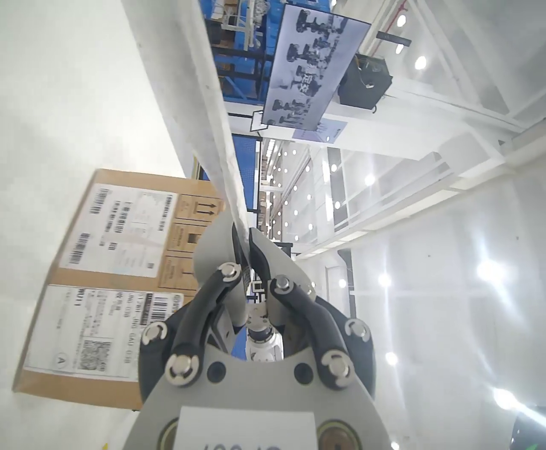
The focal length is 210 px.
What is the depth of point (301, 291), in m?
0.085
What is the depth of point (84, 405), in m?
0.239
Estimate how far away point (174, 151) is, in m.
0.510
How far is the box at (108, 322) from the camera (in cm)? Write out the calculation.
Physical span ≈ 23.1 cm
Opposite edges: (83, 402), (156, 175)
Span in the image = √((156 - 83)² + (402 - 175)²) = 238 px
Distance from the camera = focal length × physical span / span in the image = 210 × 23.1 / 238 = 20.4 cm
